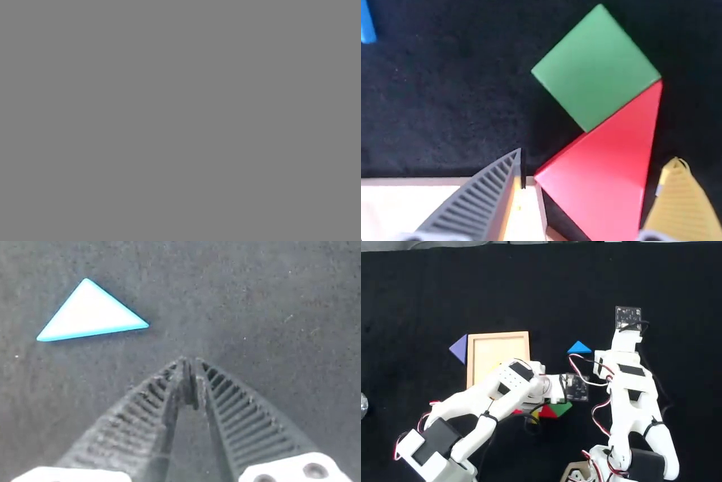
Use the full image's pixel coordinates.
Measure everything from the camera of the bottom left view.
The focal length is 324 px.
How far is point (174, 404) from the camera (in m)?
0.11
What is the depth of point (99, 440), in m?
0.09
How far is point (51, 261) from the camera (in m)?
0.15
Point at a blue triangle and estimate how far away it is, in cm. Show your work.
Pixel: (87, 313)
Opposite edges: (85, 278), (92, 335)
Apparent span = sqrt((92 - 85)**2 + (335 - 278)**2) = 57 px
True span ~ 2.5 cm
Distance from the camera = focal length * true span / apparent span = 324 * 2.5 / 57 = 14.2 cm
